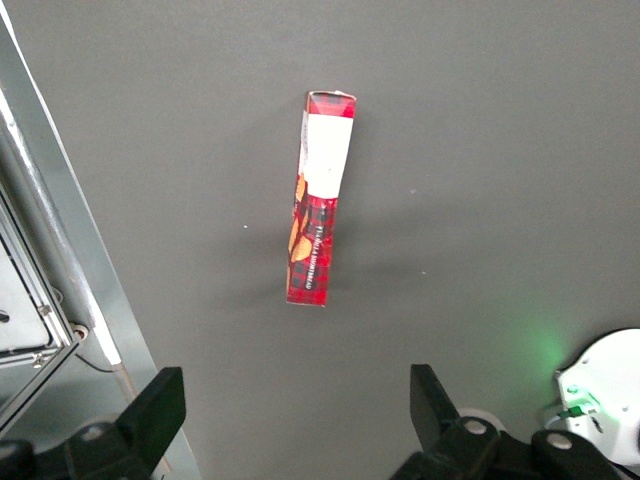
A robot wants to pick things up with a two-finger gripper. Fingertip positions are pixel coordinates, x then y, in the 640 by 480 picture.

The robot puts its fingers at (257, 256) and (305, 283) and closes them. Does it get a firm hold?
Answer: No

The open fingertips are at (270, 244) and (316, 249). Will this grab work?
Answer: No

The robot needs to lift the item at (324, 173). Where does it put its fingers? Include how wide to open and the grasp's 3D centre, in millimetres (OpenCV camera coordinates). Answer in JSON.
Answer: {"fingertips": [[291, 201], [343, 207]], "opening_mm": 54, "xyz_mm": [-5, -42, 396]}

